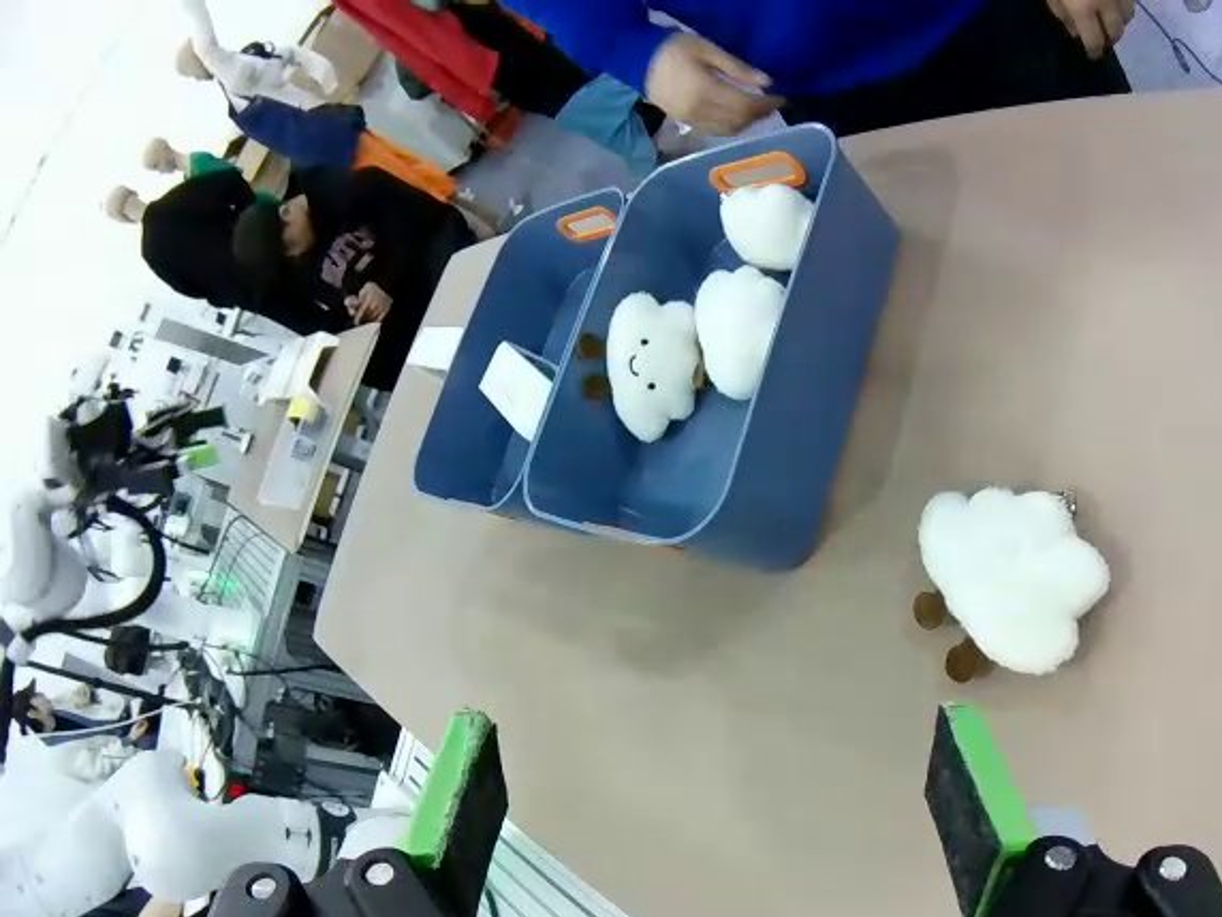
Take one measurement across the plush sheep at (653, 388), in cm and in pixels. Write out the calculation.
Physical size ≈ 10.1 cm
Edge pixels: (653, 300), (653, 441)
Size in the image = 441 − 300 = 141 px
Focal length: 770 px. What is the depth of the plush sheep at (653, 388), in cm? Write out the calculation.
Distance from the camera = focal length × physical size ÷ size in the image = 770 × 10.1 ÷ 141 = 55.2 cm
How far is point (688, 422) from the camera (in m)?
0.564
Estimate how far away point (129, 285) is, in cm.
329.8
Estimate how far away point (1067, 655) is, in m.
0.318
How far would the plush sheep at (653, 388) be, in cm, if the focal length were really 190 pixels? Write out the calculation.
Distance from the camera = focal length × physical size ÷ size in the image = 190 × 10.1 ÷ 141 = 13.6 cm
